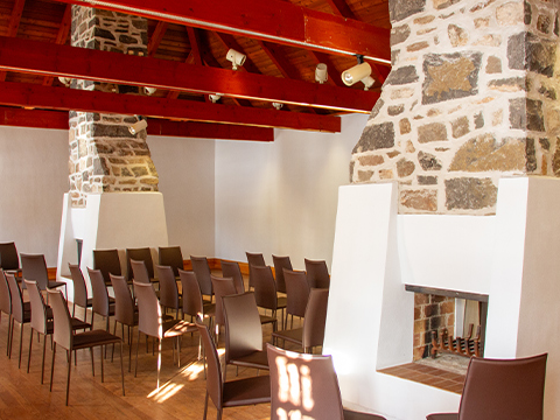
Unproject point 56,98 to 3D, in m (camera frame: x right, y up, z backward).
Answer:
(-2.91, 1.45, -7.15)

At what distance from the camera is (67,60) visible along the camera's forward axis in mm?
5459

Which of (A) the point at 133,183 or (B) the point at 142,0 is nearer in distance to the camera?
(B) the point at 142,0

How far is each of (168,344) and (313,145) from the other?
5813 millimetres

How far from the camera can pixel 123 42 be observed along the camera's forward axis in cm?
835

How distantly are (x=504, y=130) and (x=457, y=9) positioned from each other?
848mm

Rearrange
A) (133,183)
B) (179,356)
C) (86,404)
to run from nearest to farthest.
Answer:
(86,404)
(179,356)
(133,183)

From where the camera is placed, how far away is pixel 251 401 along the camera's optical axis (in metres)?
3.25

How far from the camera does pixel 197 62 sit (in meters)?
10.6

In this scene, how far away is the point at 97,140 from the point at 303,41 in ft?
15.4

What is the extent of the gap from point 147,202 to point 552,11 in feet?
20.7

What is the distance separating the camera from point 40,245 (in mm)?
11391

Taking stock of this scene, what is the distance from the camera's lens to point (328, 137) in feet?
34.5

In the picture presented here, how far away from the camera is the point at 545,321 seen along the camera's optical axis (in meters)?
3.18

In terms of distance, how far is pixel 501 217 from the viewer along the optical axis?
3.12 m

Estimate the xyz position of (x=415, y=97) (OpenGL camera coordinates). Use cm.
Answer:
(91, 75, -367)

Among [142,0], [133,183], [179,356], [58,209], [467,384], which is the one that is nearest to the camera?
[467,384]

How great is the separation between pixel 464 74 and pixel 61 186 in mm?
10044

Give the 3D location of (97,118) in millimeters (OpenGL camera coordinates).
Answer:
(-2712, 1360, -8155)

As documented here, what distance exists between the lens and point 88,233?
8154 mm

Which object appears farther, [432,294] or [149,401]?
[149,401]

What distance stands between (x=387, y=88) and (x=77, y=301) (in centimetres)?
412

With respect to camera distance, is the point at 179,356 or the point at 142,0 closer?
the point at 142,0
